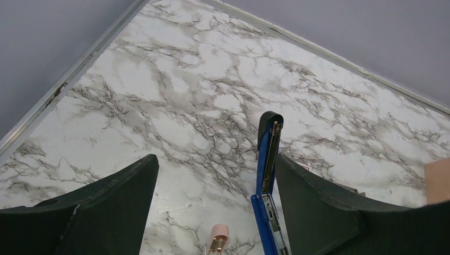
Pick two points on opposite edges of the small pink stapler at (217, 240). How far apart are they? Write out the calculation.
Actual size ≈ 2.3 cm
Endpoints: (209, 237), (225, 243)
Apparent size = √((225 − 209)² + (243 − 237)²) = 17 px
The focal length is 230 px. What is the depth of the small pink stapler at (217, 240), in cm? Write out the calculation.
Distance from the camera = focal length × actual size ÷ apparent size = 230 × 2.3 ÷ 17 = 31.1 cm
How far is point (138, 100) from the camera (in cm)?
42.2
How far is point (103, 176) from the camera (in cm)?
35.5
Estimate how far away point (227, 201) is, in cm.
38.3
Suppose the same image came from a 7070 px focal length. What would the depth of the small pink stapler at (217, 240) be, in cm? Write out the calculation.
Distance from the camera = focal length × actual size ÷ apparent size = 7070 × 2.3 ÷ 17 = 956.5 cm
